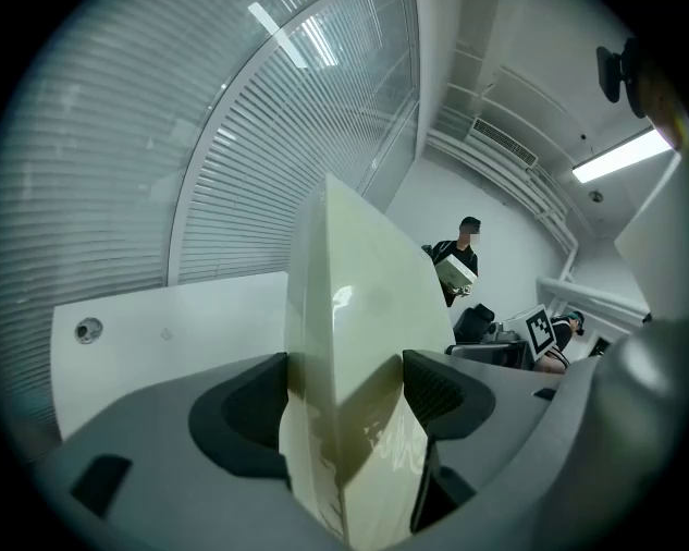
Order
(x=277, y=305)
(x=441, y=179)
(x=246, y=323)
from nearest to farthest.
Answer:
(x=246, y=323)
(x=277, y=305)
(x=441, y=179)

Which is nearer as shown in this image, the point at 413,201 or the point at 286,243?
the point at 286,243

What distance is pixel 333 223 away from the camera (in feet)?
0.33

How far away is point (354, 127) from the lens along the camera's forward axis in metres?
0.61

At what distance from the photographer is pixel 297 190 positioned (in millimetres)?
592

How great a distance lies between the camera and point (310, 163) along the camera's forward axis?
55.9 centimetres

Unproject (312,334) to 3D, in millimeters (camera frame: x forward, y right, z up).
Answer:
(80, -16, -30)

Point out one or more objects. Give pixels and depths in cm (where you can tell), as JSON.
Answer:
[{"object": "person", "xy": [467, 240]}, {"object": "folder", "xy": [344, 356], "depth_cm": 7.3}]

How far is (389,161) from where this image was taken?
3.904 ft

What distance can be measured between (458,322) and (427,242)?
4.382 ft

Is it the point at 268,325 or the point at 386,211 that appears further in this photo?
the point at 386,211

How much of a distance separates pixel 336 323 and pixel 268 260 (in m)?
0.71

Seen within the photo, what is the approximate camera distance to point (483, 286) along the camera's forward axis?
6.779 ft

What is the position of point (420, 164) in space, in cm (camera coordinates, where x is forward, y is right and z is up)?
(206.6, 115.8, 167.2)

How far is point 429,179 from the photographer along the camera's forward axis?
2070mm

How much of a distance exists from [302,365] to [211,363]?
0.31 metres

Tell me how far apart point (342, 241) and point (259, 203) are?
51.6 cm

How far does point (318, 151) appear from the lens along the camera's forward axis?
54.8 cm
